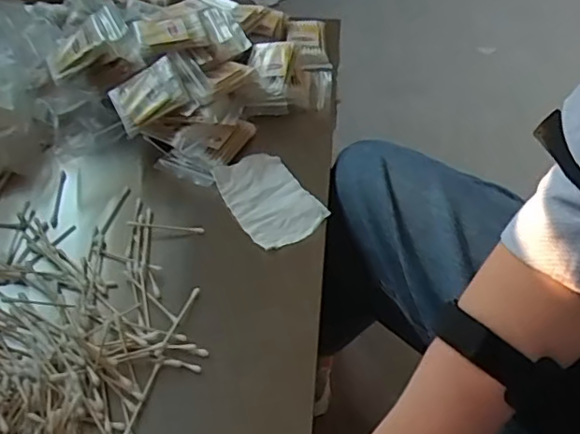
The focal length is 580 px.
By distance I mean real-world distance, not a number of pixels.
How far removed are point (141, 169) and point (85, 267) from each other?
133 millimetres

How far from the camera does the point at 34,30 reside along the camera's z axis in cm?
64.6

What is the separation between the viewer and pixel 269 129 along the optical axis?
62.3 cm

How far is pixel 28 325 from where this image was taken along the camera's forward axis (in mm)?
481

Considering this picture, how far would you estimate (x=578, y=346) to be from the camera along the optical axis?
1.093ft

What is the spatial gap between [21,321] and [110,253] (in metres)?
0.094

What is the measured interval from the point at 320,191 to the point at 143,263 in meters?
0.198

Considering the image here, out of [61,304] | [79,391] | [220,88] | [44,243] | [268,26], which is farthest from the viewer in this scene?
[268,26]

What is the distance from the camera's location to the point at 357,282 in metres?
0.637

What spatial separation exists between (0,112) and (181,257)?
0.230m

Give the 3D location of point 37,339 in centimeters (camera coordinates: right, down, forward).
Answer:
(-20.2, 9.8, 46.6)

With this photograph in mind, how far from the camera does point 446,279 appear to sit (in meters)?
0.479

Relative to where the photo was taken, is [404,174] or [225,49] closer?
[404,174]

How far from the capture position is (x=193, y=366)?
0.458 metres

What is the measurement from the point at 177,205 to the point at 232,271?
0.102 m

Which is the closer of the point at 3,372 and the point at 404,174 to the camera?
the point at 3,372

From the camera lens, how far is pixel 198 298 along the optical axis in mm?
505

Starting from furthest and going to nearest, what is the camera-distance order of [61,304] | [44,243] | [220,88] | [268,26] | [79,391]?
[268,26] > [220,88] > [44,243] > [61,304] > [79,391]

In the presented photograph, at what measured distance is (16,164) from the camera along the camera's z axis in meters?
0.586

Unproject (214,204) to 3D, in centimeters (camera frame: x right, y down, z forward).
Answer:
(-7.4, -1.2, 57.1)

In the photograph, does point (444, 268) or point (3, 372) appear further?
point (444, 268)

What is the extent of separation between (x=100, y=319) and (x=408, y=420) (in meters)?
0.265

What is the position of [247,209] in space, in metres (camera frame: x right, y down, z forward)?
(-0.041, -0.008, 0.562)
